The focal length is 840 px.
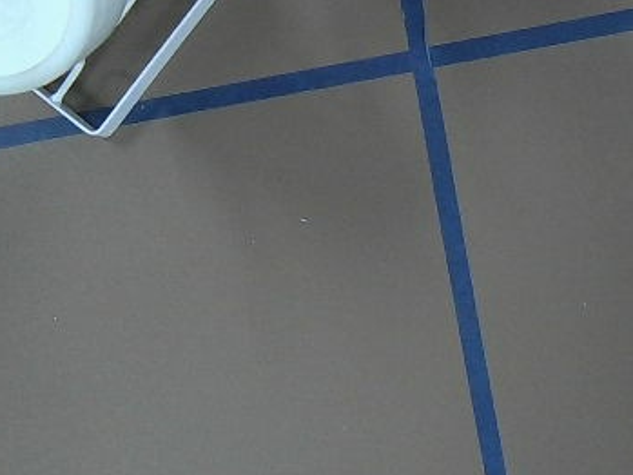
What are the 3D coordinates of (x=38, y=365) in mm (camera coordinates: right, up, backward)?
(-131, -61, -413)

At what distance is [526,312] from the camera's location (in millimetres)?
387

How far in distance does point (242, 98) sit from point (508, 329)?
6.47 inches

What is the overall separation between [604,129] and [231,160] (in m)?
0.174

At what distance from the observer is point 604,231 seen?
38.1 cm

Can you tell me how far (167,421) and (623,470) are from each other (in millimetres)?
216

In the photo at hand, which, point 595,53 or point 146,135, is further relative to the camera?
point 146,135

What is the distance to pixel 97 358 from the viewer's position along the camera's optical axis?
0.410 metres

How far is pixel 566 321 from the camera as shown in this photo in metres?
0.385

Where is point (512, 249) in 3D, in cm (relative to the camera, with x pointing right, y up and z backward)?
(9.1, -0.5, -38.6)

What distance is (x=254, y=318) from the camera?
40.1 centimetres

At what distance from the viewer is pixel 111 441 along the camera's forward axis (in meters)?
0.411

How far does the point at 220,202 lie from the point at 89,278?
0.072 m

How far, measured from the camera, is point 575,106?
0.380m

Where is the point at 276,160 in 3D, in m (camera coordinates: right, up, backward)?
(-0.018, 0.036, -0.396)

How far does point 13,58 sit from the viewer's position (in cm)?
24.9

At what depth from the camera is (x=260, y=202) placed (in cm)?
39.8

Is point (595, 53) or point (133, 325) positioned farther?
point (133, 325)

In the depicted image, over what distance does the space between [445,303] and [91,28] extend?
0.206 m

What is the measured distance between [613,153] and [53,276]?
26.8 centimetres
